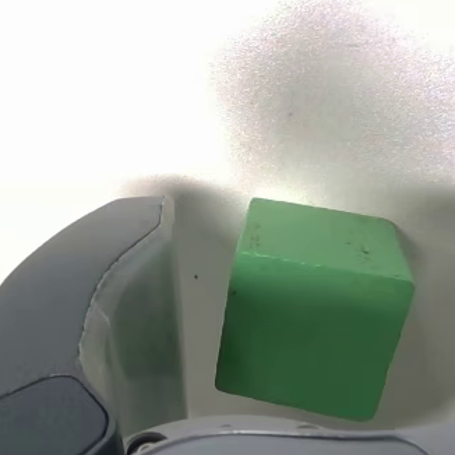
- Edge to edge, how wide is the green cube at pixel (311, 314) in mm?
= 39
- distance from camera to the green cube at pixel (311, 314) in mm?
= 124
